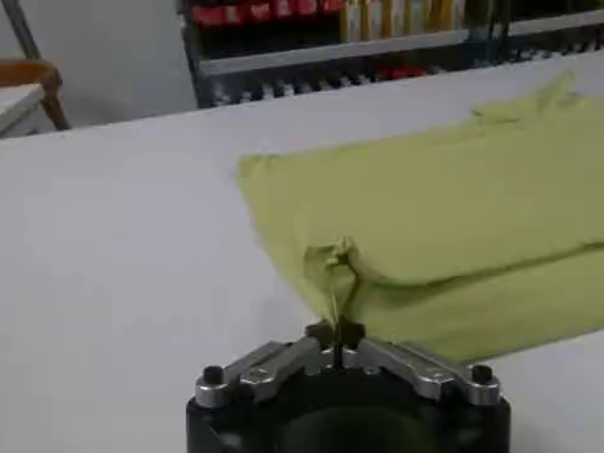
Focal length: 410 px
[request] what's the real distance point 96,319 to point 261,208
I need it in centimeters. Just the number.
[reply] 15.2
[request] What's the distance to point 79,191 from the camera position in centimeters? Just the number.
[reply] 41.7
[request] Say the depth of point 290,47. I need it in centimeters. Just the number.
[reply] 127.2
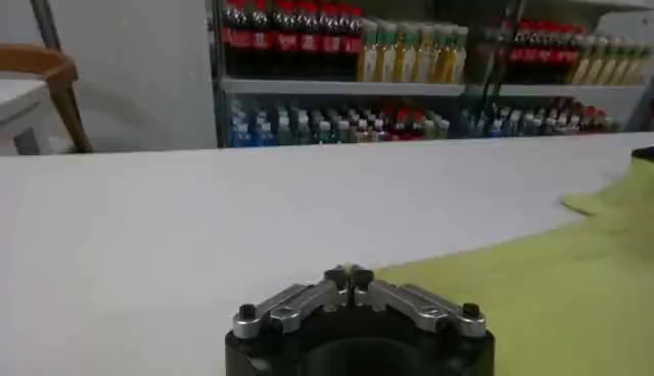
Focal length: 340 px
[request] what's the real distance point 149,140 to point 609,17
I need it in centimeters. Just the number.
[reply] 240.9
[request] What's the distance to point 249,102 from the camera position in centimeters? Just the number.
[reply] 132.1
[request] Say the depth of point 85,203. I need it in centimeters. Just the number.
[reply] 29.6
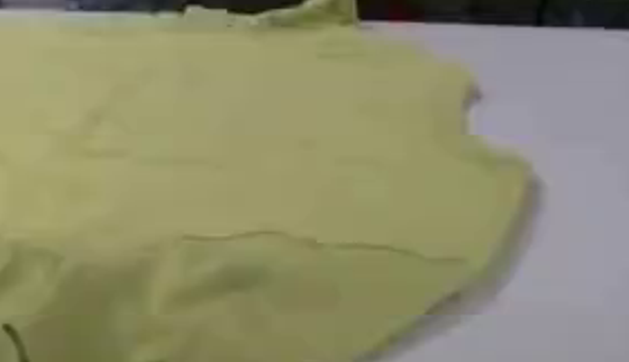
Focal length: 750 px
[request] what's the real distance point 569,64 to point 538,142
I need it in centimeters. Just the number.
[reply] 17.3
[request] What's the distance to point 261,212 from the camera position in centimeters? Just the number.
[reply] 34.5
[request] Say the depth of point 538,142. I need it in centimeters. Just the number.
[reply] 44.6
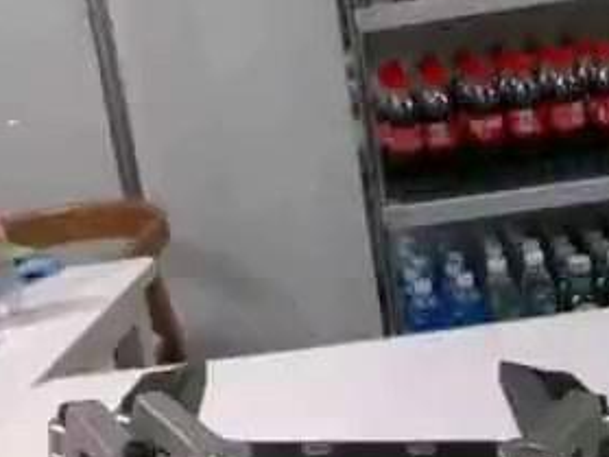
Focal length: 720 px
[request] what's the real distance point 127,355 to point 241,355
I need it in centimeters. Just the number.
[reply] 104.1
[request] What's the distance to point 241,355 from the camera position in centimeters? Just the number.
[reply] 203.3
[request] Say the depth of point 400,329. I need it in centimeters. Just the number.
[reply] 139.7
